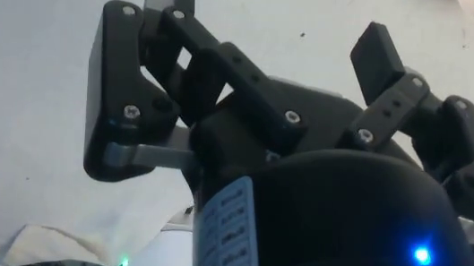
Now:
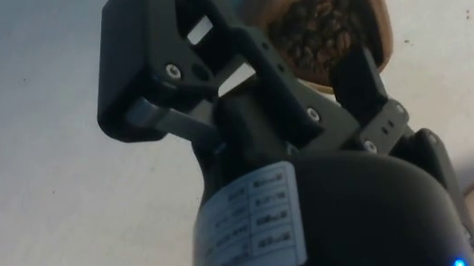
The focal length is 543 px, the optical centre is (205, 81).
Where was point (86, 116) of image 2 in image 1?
out of view
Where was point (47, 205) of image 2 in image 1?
out of view
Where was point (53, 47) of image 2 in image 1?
out of view
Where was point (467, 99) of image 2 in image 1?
out of view
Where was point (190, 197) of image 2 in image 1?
out of view
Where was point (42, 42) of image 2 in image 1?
out of view
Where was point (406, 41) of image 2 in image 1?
out of view
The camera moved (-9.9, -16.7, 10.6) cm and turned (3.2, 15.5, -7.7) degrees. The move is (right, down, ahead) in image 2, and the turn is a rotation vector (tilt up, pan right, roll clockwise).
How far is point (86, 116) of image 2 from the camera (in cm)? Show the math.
In image 1: out of view, so can't triangulate
Depth: about 32.4 cm
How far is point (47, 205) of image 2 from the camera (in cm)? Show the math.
In image 1: out of view, so can't triangulate
Depth: about 37.2 cm
